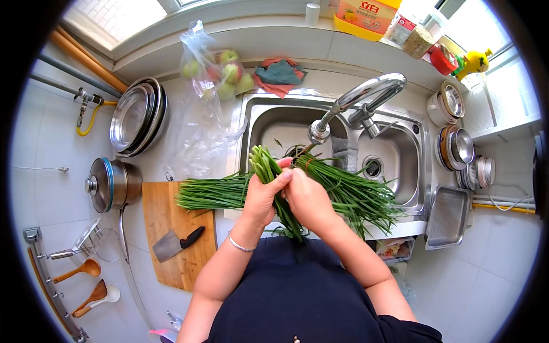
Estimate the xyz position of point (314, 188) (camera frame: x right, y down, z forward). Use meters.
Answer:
(0.062, 0.022, 0.308)

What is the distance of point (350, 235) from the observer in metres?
0.291

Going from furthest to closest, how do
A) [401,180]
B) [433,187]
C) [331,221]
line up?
[401,180] > [433,187] > [331,221]

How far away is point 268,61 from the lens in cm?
49.0

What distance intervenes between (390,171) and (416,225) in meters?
0.264

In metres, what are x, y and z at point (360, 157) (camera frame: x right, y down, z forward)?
(0.337, -0.076, 0.678)

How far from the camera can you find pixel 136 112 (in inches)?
19.52

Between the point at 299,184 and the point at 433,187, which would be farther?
the point at 433,187

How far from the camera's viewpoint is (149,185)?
520mm

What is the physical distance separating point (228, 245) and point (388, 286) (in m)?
0.324

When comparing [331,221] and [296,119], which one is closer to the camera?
[331,221]

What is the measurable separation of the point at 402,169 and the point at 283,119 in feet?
1.843

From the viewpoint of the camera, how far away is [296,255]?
1.172 ft

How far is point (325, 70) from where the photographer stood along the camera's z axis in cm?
50.7

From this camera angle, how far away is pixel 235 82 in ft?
1.531

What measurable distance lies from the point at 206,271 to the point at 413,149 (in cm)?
84.4

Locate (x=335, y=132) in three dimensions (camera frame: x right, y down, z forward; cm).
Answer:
(21.1, -16.4, 63.0)

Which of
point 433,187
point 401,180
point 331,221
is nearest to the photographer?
point 331,221

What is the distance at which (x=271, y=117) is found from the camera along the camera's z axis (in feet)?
2.204

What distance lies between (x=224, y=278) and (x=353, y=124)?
0.556 metres

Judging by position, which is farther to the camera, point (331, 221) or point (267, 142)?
point (267, 142)

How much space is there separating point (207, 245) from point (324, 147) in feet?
1.867

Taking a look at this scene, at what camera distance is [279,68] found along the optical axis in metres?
0.472
